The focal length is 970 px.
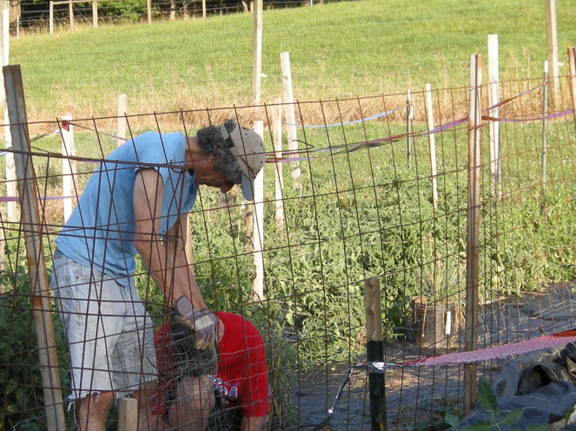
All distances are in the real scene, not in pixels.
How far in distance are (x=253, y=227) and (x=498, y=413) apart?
4.03 metres

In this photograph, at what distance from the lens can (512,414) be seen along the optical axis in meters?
2.80

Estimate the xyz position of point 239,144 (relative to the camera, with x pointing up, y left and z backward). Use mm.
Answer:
(249, 171, -3421)

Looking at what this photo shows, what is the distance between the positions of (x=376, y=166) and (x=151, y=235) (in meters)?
8.48

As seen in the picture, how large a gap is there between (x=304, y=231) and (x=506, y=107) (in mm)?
6236

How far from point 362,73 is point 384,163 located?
10.6m

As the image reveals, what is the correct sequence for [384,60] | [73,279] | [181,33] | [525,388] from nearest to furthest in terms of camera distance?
[73,279]
[525,388]
[384,60]
[181,33]

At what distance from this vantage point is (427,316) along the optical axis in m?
5.82

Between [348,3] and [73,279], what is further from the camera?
[348,3]

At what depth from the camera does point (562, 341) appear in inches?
125

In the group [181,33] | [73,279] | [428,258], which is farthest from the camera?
[181,33]

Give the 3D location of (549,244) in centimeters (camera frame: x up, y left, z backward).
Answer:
(-21, -188, -707)

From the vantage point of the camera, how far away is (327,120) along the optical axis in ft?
51.9

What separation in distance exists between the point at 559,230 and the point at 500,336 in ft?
5.64

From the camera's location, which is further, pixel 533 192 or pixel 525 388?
pixel 533 192

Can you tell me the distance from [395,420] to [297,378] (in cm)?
54

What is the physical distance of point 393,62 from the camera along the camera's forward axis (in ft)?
74.7

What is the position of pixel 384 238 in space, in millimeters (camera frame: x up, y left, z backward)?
(-155, -654, -6642)

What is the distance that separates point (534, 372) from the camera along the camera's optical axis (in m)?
4.42

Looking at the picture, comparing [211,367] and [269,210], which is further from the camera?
[269,210]

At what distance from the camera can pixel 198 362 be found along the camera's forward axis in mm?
3494

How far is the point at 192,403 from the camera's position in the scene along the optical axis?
3.55 m

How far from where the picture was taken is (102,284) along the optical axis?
3.37m
